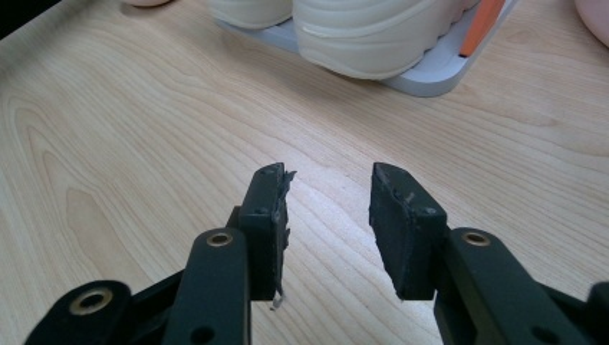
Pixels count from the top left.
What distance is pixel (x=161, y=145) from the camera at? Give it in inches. 9.2 inches.
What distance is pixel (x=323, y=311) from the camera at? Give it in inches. 5.9 inches.
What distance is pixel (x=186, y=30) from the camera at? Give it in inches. 12.1 inches.
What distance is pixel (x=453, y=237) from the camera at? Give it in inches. 2.7 inches.
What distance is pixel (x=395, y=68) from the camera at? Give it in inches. 7.5 inches.
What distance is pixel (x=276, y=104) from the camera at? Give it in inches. 9.0 inches.
